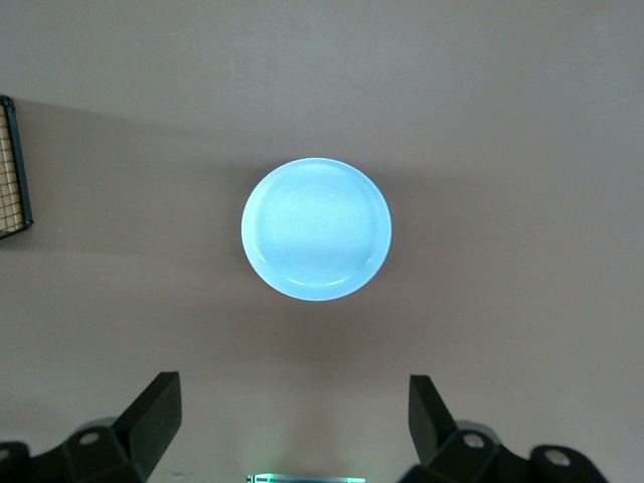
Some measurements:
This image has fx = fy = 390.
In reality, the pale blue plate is 187mm wide.
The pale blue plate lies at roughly 497mm from the camera.
